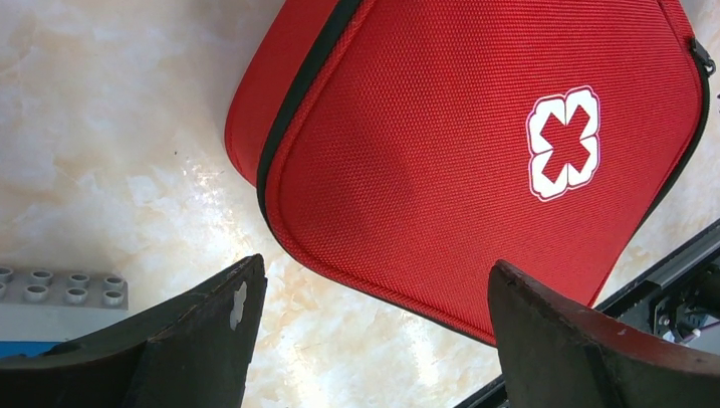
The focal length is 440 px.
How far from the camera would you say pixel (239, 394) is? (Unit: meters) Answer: That's 0.123 meters.
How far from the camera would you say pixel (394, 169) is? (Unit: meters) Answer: That's 0.178 meters.
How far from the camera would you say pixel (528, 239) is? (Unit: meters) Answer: That's 0.225 meters.
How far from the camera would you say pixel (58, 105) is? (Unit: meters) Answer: That's 0.208 meters.
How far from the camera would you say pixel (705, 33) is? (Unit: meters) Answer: That's 0.415 meters.
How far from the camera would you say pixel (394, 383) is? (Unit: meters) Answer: That's 0.372 meters.
